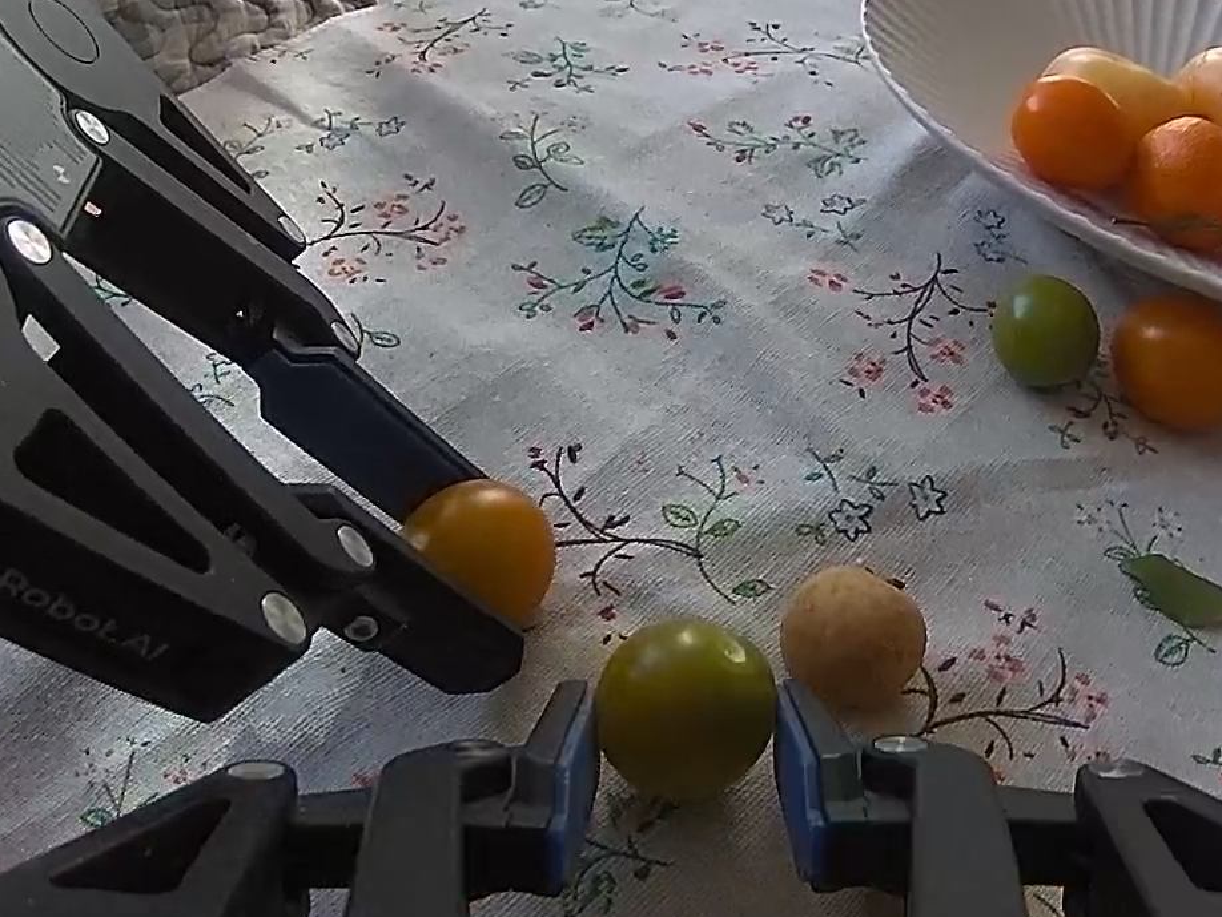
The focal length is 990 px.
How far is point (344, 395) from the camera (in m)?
0.166
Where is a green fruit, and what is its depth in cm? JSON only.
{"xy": [684, 708], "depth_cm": 13.4}
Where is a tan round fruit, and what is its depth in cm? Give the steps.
Position in the image: (851, 636)
Edges: (779, 632), (923, 663)
Size in pixels = √((923 - 779)² + (663 - 632)²) = 147 px
Physical size ≈ 2.6 cm
Distance from the camera = focal length × physical size / size in pixels = 990 × 2.6 / 147 = 17.5 cm
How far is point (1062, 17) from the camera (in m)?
0.315
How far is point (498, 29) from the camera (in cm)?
32.4
